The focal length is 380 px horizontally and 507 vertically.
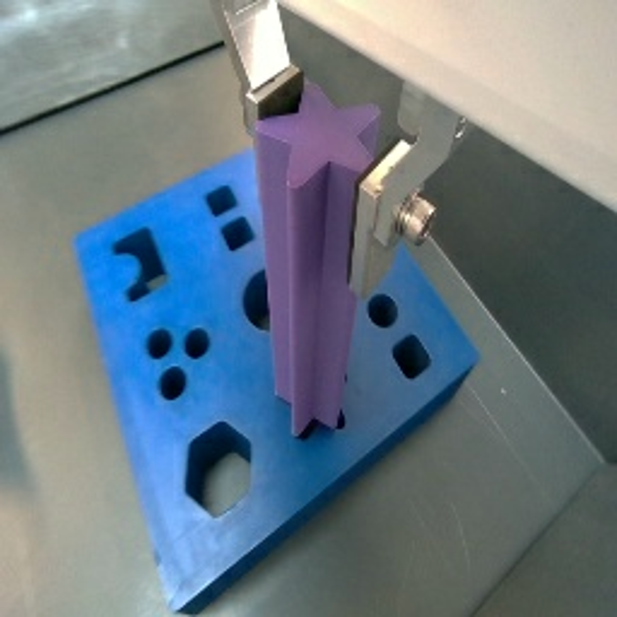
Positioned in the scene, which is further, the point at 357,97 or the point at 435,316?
the point at 357,97

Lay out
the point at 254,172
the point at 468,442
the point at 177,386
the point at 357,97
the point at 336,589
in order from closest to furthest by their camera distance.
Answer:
the point at 336,589, the point at 177,386, the point at 468,442, the point at 254,172, the point at 357,97

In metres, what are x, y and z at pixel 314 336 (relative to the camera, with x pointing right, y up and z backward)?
(0.006, -0.010, -0.171)

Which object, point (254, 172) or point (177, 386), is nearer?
point (177, 386)

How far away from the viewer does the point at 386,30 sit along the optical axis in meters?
0.082

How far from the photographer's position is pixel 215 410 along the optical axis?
0.244m

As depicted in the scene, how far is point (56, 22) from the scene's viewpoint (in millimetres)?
426

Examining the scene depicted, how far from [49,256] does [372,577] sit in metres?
0.351

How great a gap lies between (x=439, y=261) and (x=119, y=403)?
291mm

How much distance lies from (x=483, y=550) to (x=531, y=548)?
34 millimetres

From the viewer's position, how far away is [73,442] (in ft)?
0.928

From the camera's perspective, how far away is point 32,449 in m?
0.280

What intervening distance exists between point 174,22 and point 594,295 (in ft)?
1.643

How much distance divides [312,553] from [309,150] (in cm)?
21.1

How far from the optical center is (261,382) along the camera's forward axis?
254mm

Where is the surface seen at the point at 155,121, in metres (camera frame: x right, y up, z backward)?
(-0.171, 0.164, -0.438)

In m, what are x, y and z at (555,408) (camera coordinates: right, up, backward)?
(0.206, -0.061, -0.303)

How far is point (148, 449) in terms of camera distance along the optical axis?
232 millimetres

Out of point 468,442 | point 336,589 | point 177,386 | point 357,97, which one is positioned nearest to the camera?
point 336,589

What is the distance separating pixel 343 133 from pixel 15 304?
0.340 meters

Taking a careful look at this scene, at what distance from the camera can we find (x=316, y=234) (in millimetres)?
135

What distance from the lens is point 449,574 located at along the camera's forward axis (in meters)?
0.252

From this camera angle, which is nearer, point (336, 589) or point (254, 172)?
point (336, 589)
